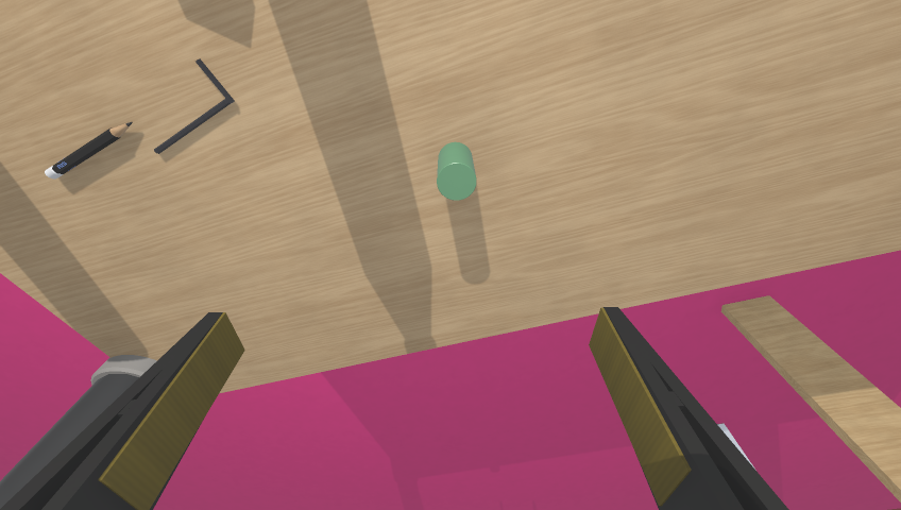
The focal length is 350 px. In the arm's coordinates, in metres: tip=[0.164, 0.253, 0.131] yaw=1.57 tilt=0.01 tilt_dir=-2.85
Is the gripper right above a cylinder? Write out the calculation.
Cylinder: pixel (456, 171)
Spot straight below the gripper: (434, 140)
Gap right in the picture ≈ 0.015 m
Gap up in the picture ≈ -0.007 m
Picture right, in the arm's axes = (cos(yaw), sin(yaw)) = (cos(1.57), sin(1.57)) = (0.001, 1.000)
Picture up, in the arm's axes = (-sin(yaw), cos(yaw)) = (-1.000, 0.001)
Move = gap right · picture right + gap up · picture up = 0.015 · (0.001, 1.000) + (-0.007) · (-1.000, 0.001) = (0.007, 0.015) m
Goal = tip + move = (0.164, 0.253) + (0.007, 0.015) = (0.171, 0.268) m
Length of the move = √(0.007² + 0.015²) = 0.017 m
Lined up (within 0.02 m)? 0.017 < 0.02, so yes
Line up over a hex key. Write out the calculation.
Hex key: pixel (204, 116)
Spot straight below the gripper: (434, 140)
Gap right in the picture ≈ -0.163 m
Gap up in the picture ≈ 0.020 m
Picture right, in the arm's axes = (cos(yaw), sin(yaw)) = (cos(1.57), sin(1.57)) = (0.001, 1.000)
Picture up, in the arm's axes = (-sin(yaw), cos(yaw)) = (-1.000, 0.001)
Move = gap right · picture right + gap up · picture up = -0.163 · (0.001, 1.000) + 0.020 · (-1.000, 0.001) = (-0.020, -0.163) m
Goal = tip + move = (0.164, 0.253) + (-0.020, -0.163) = (0.144, 0.090) m
Length of the move = √((-0.020)² + (-0.163)²) = 0.164 m
Lined up before the move (within 0.02 m)? 0.164 ≥ 0.02, so no
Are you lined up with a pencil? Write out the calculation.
Pencil: pixel (86, 151)
Spot straight below the gripper: (434, 140)
Gap right in the picture ≈ -0.257 m
Gap up in the picture ≈ -0.003 m
Picture right, in the arm's axes = (cos(yaw), sin(yaw)) = (cos(1.57), sin(1.57)) = (0.001, 1.000)
Picture up, in the arm's axes = (-sin(yaw), cos(yaw)) = (-1.000, 0.001)
Move = gap right · picture right + gap up · picture up = -0.257 · (0.001, 1.000) + (-0.003) · (-1.000, 0.001) = (0.003, -0.257) m
Goal = tip + move = (0.164, 0.253) + (0.003, -0.257) = (0.167, -0.004) m
Length of the move = √(0.003² + (-0.257)²) = 0.257 m
Lined up (within 0.02 m)? 0.257 ≥ 0.02, so no
